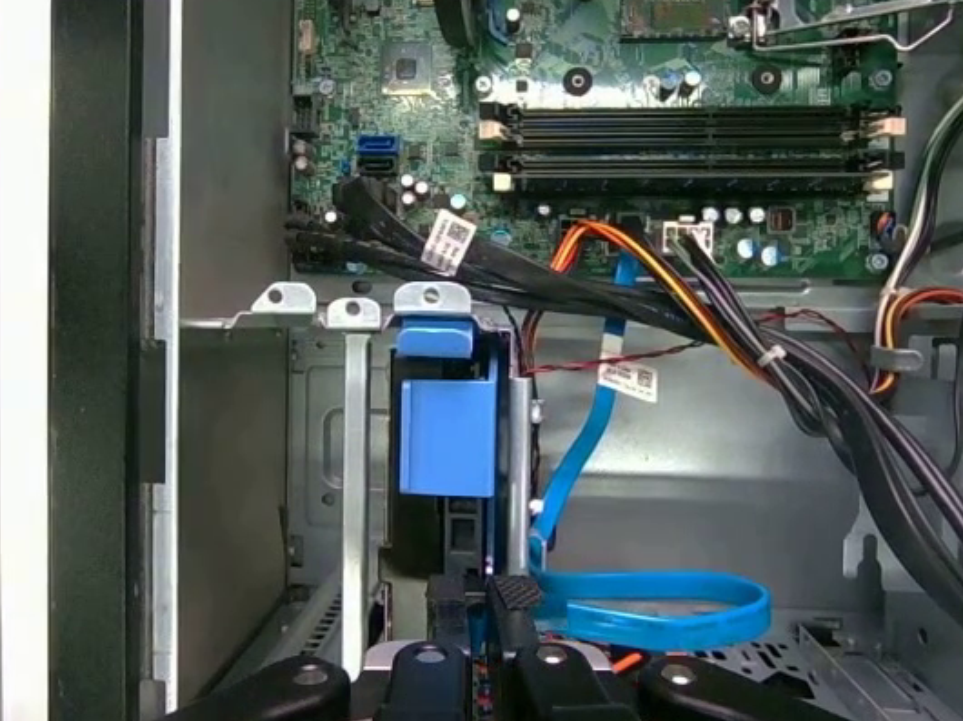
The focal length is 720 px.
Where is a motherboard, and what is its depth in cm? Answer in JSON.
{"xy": [538, 59], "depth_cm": 29.9}
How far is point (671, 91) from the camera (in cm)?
29.1
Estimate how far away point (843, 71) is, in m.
0.28
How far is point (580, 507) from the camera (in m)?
0.32
